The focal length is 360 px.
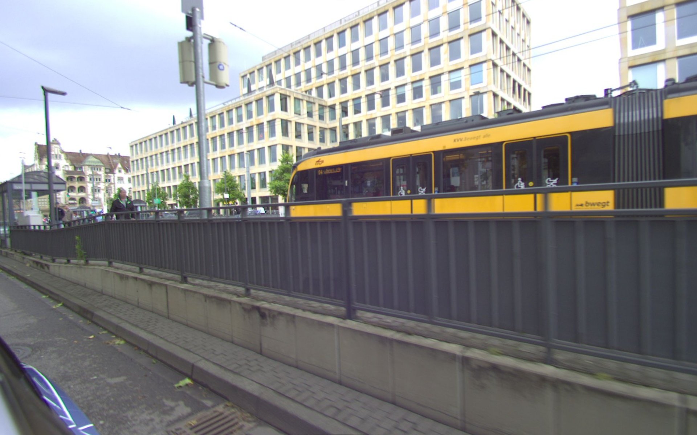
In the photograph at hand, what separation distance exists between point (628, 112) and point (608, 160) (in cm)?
111

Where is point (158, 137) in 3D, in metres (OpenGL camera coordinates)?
(-40.70, 16.96, -79.86)

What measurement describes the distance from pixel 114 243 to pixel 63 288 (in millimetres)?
2069

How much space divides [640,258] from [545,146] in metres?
8.26

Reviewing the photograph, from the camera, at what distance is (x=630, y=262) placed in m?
1.73

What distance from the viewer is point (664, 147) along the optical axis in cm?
755

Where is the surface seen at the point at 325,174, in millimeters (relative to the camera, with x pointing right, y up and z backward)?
(-659, 1544, -13681)

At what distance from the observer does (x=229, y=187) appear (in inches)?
2027

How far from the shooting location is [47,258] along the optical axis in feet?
31.4

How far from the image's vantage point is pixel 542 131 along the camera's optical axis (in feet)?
29.4

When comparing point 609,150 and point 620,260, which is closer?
point 620,260

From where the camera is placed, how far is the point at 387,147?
11.8m

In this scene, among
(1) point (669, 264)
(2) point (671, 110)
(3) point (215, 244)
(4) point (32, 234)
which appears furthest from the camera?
(4) point (32, 234)

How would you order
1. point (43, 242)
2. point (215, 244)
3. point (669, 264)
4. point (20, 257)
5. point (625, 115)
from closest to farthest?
point (669, 264) < point (215, 244) < point (625, 115) < point (43, 242) < point (20, 257)

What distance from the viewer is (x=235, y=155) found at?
61045 millimetres

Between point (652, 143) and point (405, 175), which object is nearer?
point (652, 143)

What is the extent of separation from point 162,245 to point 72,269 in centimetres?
421

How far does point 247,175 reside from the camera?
49.2 meters

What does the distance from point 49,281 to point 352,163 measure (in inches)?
353

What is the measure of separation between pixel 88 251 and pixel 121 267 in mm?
1739

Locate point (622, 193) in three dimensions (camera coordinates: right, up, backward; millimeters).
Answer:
(6223, 498, -8074)

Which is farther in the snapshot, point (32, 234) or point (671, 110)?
point (32, 234)

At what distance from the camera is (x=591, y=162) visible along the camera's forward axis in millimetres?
8263
